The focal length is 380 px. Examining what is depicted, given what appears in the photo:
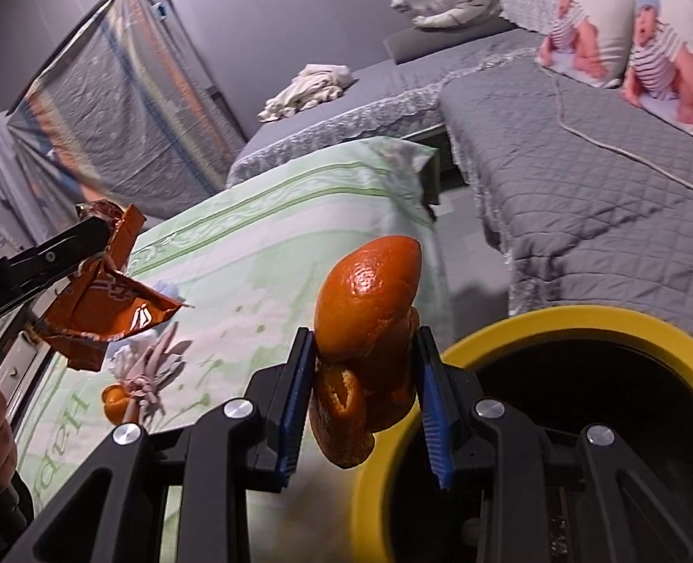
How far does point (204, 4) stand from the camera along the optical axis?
68.93 inches

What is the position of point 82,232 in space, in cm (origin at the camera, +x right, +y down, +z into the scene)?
(-14.0, -2.2, 16.2)

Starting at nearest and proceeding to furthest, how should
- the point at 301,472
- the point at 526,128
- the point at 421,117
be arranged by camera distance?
the point at 301,472, the point at 526,128, the point at 421,117

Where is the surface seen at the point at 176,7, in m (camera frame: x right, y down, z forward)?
(-1.129, -1.703, 1.752)

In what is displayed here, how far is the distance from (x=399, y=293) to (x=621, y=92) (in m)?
0.96

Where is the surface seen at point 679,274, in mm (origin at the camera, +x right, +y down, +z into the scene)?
(378, 5, 305)

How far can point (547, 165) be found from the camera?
1.864ft

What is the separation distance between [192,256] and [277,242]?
0.21 metres

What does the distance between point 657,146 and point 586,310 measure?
0.51 metres

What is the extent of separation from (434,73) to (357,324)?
5.063ft

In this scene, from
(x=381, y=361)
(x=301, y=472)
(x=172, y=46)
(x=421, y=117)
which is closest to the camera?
(x=381, y=361)

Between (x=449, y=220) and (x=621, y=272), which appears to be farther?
(x=449, y=220)

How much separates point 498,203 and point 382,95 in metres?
0.92

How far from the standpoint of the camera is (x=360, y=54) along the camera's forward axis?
1.95 m

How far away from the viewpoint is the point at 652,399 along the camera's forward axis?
20.6cm

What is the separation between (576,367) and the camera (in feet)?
0.83

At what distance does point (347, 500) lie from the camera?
0.743 ft

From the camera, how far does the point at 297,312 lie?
1.195 feet

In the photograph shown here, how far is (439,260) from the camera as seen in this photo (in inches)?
19.54

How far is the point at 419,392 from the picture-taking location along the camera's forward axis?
0.11 m

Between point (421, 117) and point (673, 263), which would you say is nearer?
point (673, 263)

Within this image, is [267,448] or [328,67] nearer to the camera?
[267,448]

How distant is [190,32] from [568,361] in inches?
101.77
